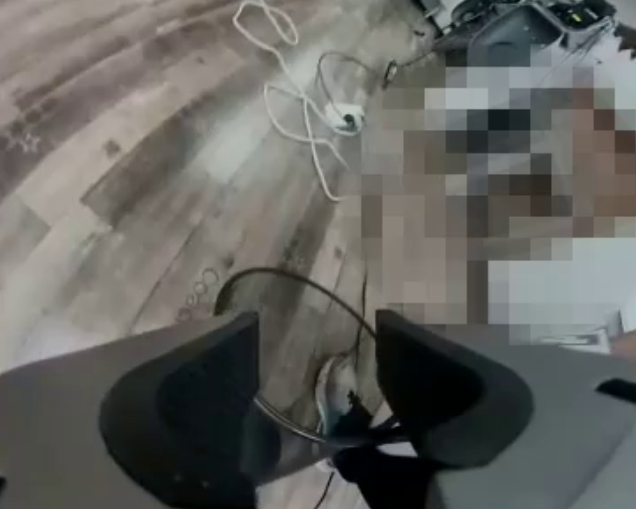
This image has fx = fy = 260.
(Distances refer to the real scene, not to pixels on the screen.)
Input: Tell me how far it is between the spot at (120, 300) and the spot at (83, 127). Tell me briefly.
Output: About 325 millimeters.
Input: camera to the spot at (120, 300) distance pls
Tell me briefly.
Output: Roughly 403 millimeters.
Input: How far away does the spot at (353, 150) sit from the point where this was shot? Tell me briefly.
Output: It's about 928 millimeters away.
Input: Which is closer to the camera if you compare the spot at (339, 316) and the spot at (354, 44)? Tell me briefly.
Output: The spot at (339, 316) is closest.
